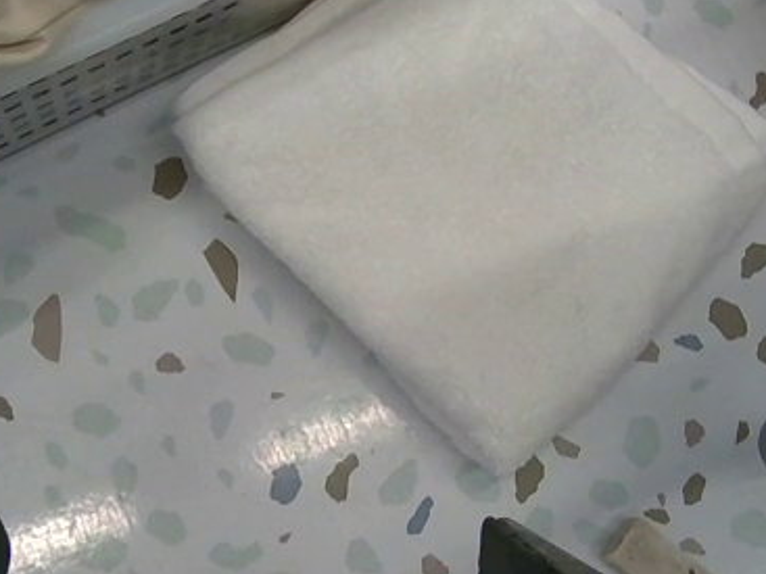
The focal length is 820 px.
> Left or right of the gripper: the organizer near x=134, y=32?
Left.
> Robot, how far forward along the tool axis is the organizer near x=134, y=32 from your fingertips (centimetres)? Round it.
16 centimetres.
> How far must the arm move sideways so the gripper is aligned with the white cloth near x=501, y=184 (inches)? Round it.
Right 4 inches.
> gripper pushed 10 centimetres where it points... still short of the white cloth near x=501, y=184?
Yes.
